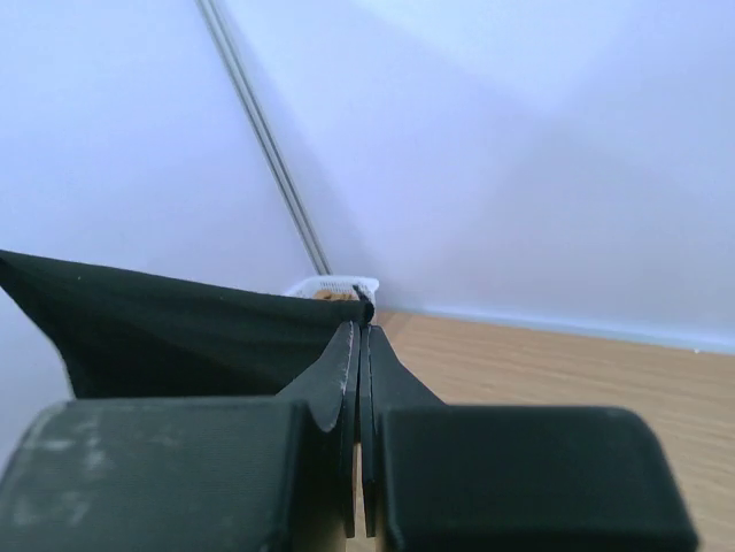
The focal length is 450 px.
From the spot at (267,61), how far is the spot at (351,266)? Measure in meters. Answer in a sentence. A straight line from the spot at (267,61) to the spot at (351,266) would be 0.50 meters long.
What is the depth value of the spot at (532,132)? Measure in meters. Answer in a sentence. The depth of the spot at (532,132) is 0.68 meters.
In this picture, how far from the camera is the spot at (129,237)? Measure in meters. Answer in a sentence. The distance from the camera to the spot at (129,237) is 0.84 meters.
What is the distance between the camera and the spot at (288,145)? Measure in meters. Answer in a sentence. The depth of the spot at (288,145) is 1.02 meters.
